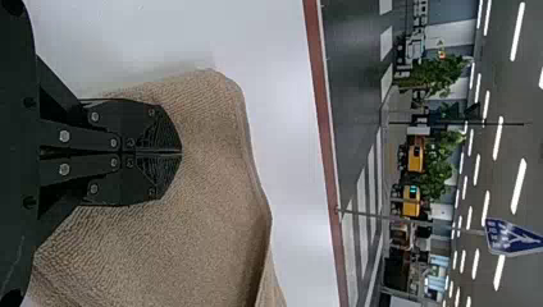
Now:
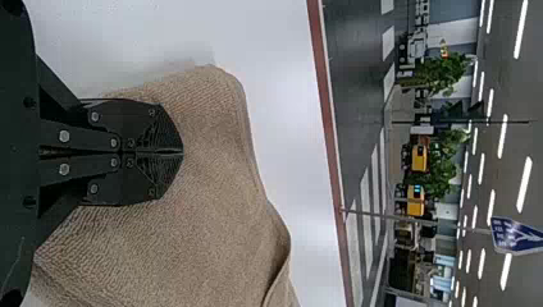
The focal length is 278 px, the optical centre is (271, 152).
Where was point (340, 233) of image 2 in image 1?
[334, 233]
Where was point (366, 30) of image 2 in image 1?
[365, 30]
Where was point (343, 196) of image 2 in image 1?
[339, 196]
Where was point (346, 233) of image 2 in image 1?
[341, 233]
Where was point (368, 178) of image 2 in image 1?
[364, 178]
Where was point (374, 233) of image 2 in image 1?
[370, 233]
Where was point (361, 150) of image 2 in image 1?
[358, 150]
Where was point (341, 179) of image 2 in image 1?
[337, 179]
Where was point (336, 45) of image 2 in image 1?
[333, 45]
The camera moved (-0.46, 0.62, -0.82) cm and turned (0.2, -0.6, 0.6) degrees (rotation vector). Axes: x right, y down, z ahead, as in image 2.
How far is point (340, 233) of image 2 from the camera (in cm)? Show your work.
Match in image 1: (334, 233)
Lens distortion: small
Corrected for the turn = (334, 233) rotated by (-0.2, 0.6, -0.6) degrees = (338, 234)
Disparity in x = 338 - 340 = -2 px, too small to triangulate
Depth by eye: about 338.1 cm
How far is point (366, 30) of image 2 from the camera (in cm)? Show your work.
Match in image 1: (365, 30)
Lens distortion: small
Corrected for the turn = (365, 30) rotated by (-0.2, 0.6, -0.6) degrees = (367, 30)
Disparity in x = 367 - 366 = 1 px, too small to triangulate
Depth by eye: about 394.2 cm
